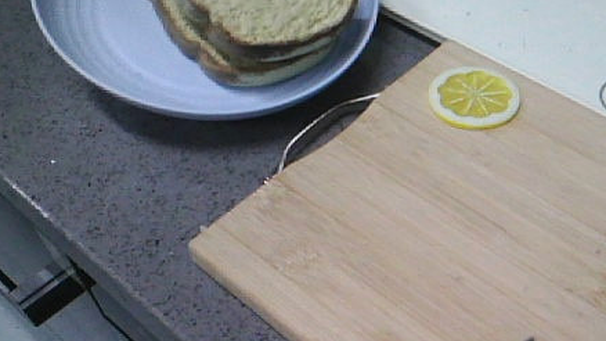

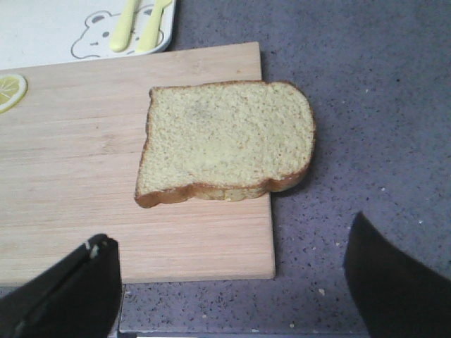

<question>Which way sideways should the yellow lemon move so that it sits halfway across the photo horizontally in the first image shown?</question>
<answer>left</answer>
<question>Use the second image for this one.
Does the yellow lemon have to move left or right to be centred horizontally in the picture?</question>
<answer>right</answer>
